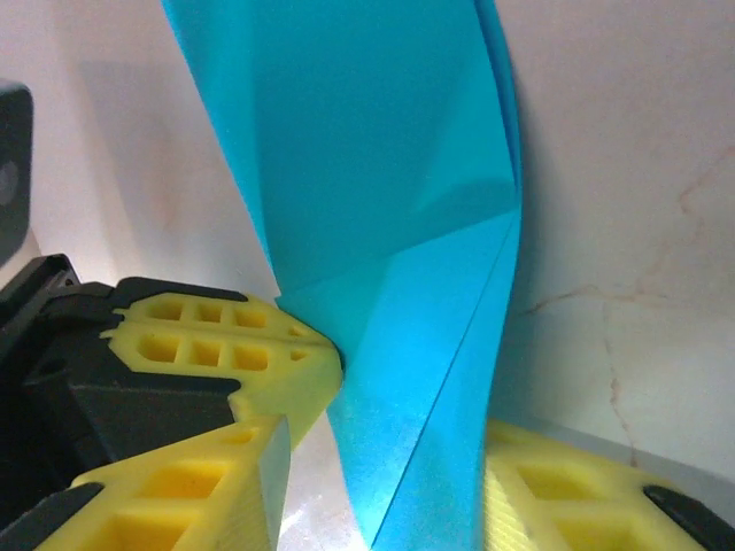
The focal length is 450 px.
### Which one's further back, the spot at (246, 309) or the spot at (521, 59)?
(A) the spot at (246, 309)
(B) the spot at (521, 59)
A

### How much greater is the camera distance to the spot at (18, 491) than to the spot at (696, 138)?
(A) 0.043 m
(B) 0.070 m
A

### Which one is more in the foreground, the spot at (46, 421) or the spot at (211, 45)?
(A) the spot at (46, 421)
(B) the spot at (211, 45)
A

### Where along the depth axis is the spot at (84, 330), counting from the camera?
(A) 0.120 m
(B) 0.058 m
A

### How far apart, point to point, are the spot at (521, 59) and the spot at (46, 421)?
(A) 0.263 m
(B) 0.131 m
B

